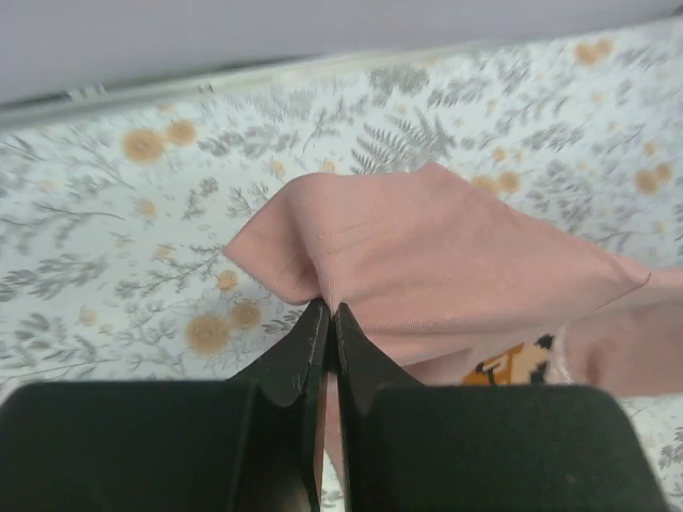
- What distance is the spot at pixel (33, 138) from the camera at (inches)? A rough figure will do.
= 16
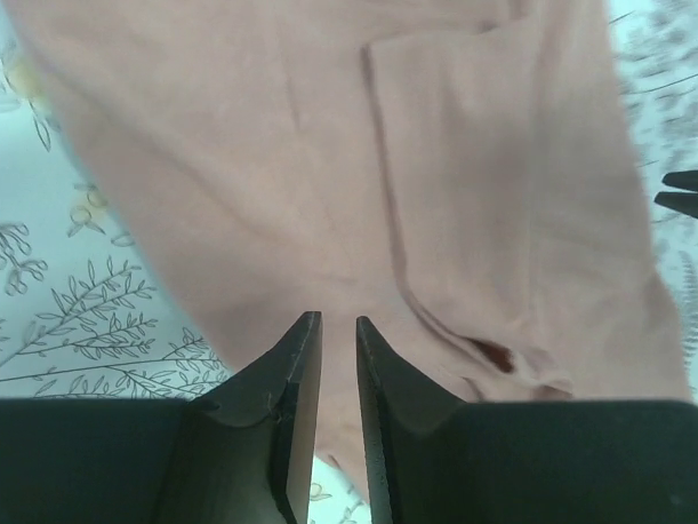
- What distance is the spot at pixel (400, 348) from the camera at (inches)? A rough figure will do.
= 9
